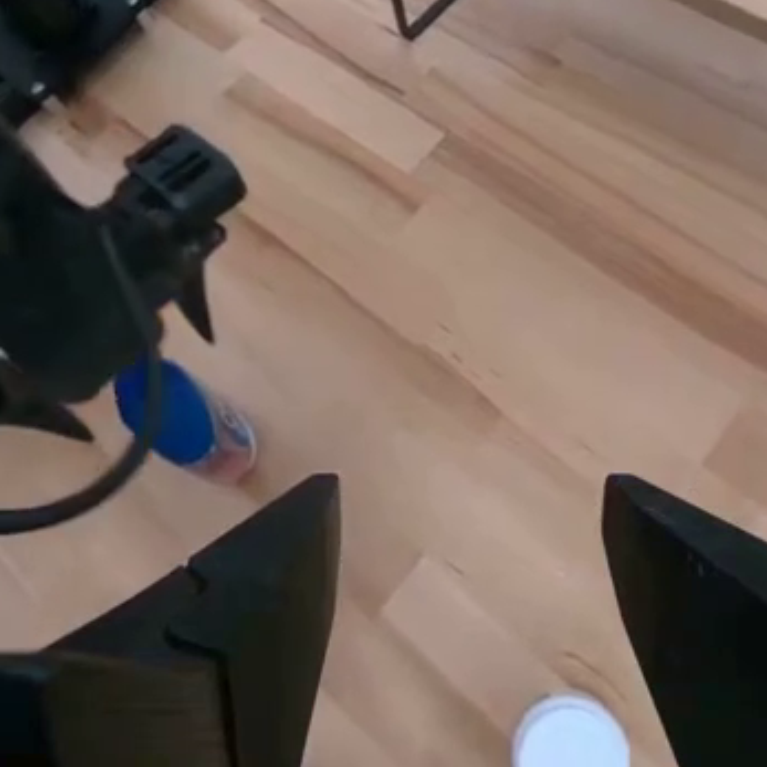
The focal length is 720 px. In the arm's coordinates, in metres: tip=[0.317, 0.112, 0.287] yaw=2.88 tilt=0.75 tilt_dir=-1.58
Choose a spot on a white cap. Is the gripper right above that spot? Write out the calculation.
White cap: pixel (573, 739)
Spot straight below the gripper: (554, 604)
Gap right in the image ~ 0.008 m
Gap up in the image ~ -0.056 m
Image right, in the arm's axes = (cos(yaw), sin(yaw)) = (cos(2.88), sin(2.88)) = (-0.966, 0.259)
Image up, in the arm's axes = (-sin(yaw), cos(yaw)) = (-0.259, -0.966)
Move = gap right * image right + gap up * image up = 0.008 * (-0.966, 0.259) + (-0.056) * (-0.259, -0.966) = (0.007, 0.056) m
New position = tip + move = (0.317, 0.112) + (0.007, 0.056) = (0.324, 0.168) m
Length of the move = sqrt(0.007**2 + 0.056**2) = 0.056 m
Lined up (within 0.02 m)? 0.056 >= 0.02, so no
